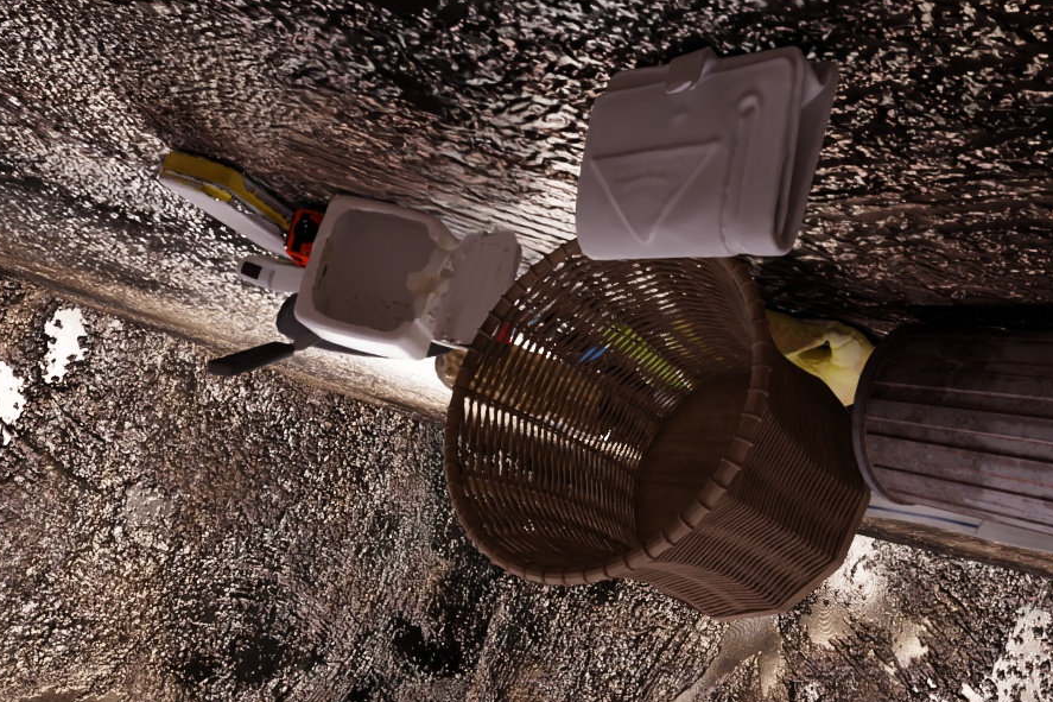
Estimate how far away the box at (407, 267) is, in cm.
80.1
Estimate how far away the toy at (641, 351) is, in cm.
100.8
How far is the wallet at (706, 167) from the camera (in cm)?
43.4
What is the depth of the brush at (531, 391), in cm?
129.2
